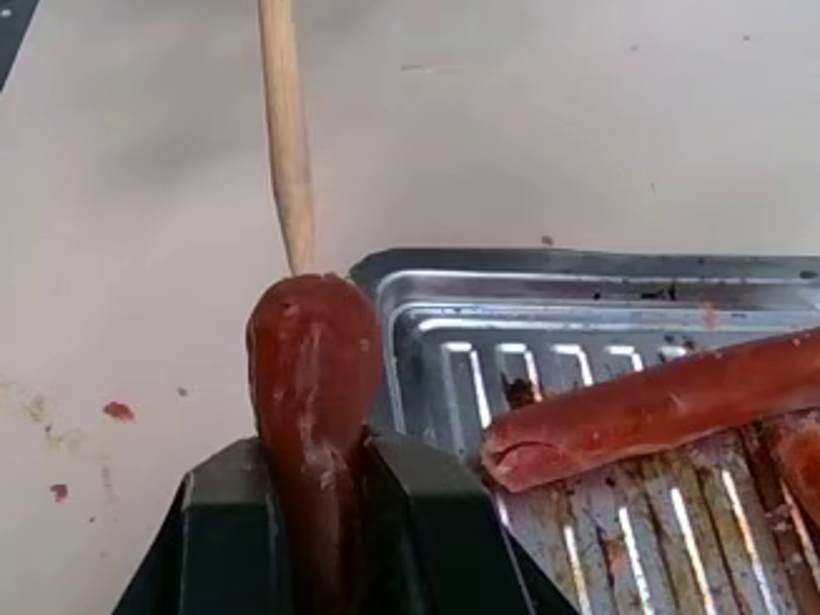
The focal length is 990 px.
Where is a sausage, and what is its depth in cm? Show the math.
Position in the image: (690, 397)
Edge pixels: (670, 363), (692, 440)
Apparent size = sqrt((692 - 670)^2 + (440 - 363)^2) = 80 px
True size: about 1.6 cm
Distance = focal length * true size / apparent size = 990 * 1.6 / 80 = 19.8 cm
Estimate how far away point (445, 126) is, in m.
0.26
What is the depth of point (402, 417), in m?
0.20
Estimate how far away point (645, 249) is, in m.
0.24
